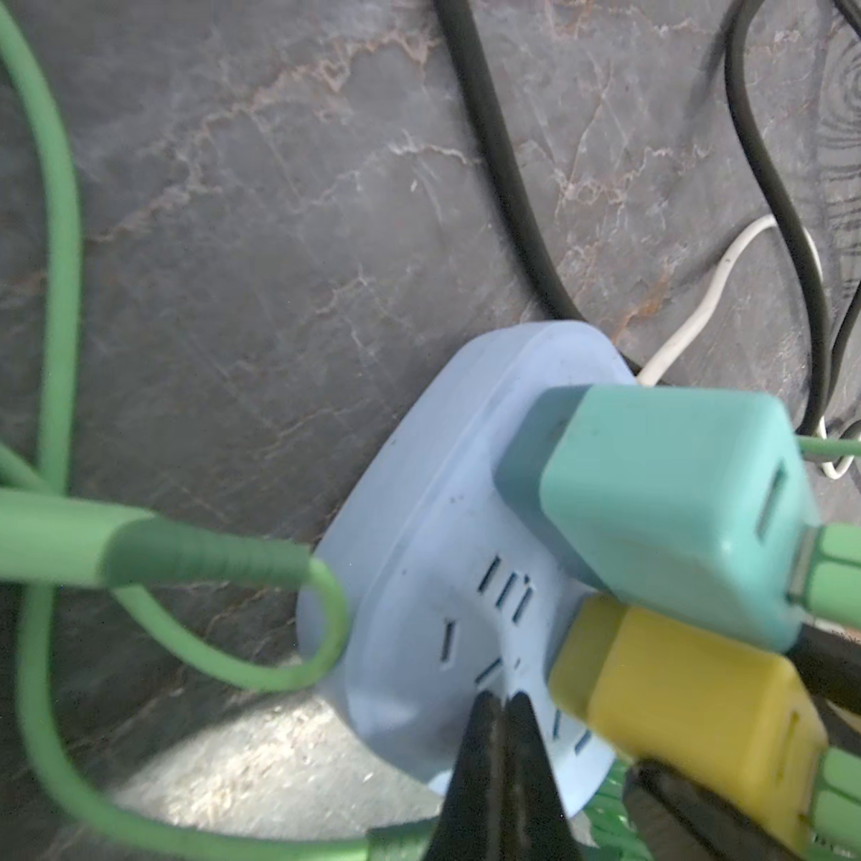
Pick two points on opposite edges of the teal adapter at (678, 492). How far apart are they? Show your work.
Physical size ≈ 5.1 cm
Edge pixels: (514, 438), (807, 535)
Apparent size = sqrt((807 - 514)^2 + (535 - 438)^2) = 309 px
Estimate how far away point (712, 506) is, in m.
0.064
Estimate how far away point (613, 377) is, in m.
0.117
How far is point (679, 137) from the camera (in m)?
0.182
